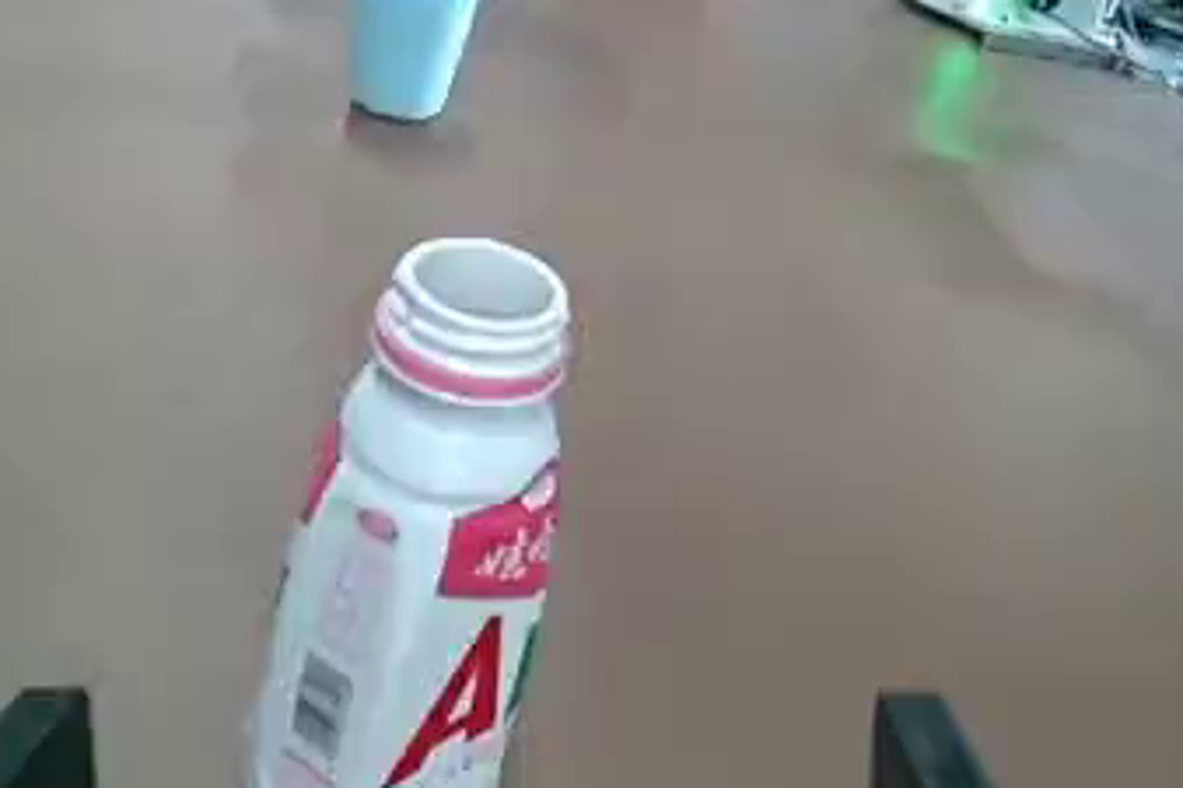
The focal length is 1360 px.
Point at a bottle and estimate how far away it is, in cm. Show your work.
Location: (414, 621)
Edge pixels: (281, 581), (535, 645)
Apparent span = sqrt((535 - 281)^2 + (645 - 581)^2) = 262 px
Physical span: about 5.9 cm
Depth = focal length * physical span / apparent span = 1360 * 5.9 / 262 = 30.6 cm
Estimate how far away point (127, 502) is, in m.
0.484
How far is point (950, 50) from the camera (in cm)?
123.6
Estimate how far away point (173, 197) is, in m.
0.684
